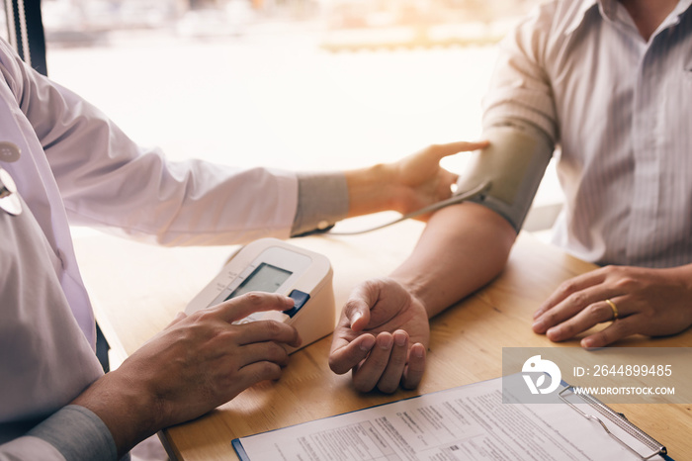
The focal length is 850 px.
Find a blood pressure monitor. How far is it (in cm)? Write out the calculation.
Location: (282, 280)
Edge pixels: (218, 274), (333, 300)
Apparent span = √((333 - 218)² + (300 - 274)²) = 118 px
Physical span ≈ 12.0 cm
Depth = focal length × physical span / apparent span = 850 × 12.0 / 118 = 86.4 cm
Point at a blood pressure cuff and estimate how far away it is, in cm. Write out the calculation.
Location: (508, 170)
Edge pixels: (493, 210), (525, 128)
Apparent span = √((525 - 493)² + (210 - 128)²) = 88 px
Physical span ≈ 11.0 cm
Depth = focal length × physical span / apparent span = 850 × 11.0 / 88 = 106.2 cm
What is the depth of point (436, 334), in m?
0.894
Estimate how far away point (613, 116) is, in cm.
105.1
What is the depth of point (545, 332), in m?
0.894
